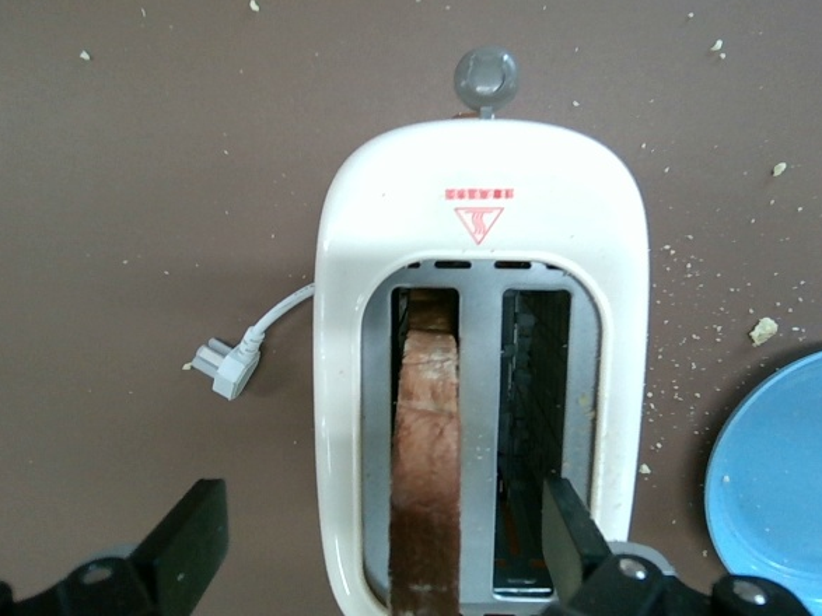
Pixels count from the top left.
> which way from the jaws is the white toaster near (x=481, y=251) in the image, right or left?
right
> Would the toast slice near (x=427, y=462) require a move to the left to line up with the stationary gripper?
Yes.
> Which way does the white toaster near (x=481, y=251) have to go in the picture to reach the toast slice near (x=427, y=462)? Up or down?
down
